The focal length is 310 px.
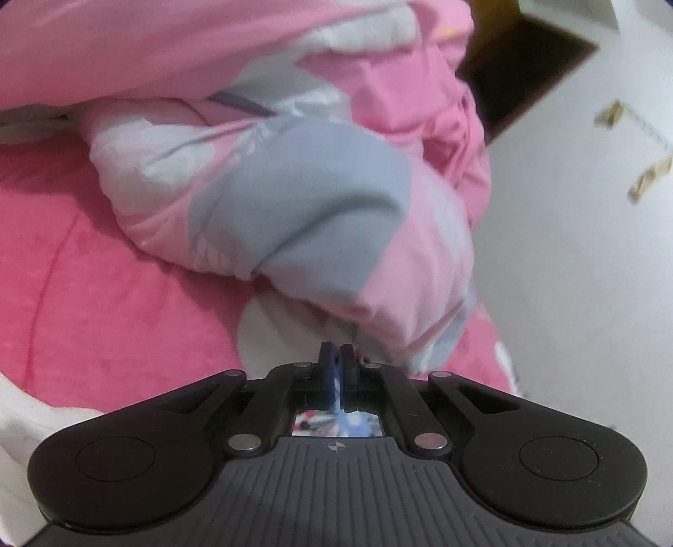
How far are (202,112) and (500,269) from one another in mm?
1503

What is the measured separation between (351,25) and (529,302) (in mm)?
1402

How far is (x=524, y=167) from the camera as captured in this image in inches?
53.83

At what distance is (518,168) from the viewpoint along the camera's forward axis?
139.7 cm

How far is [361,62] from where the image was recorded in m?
0.237

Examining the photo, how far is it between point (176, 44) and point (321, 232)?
143mm

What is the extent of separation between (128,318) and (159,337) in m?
0.024

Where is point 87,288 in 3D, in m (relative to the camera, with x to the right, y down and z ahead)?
(-0.159, 0.007, 0.155)

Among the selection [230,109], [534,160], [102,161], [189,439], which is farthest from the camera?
[534,160]

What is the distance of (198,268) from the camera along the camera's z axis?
0.693ft

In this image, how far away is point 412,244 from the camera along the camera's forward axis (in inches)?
6.81

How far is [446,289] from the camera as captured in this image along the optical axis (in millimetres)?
209

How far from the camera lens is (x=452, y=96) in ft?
1.574

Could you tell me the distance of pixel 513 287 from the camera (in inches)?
52.01

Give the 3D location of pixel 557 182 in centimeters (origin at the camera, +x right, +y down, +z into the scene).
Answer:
(107.7, -46.3, 121.4)

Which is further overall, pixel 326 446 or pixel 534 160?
pixel 534 160

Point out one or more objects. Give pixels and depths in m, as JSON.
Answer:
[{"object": "white wall", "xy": [589, 295], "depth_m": 1.029}]

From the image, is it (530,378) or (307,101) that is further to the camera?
(530,378)
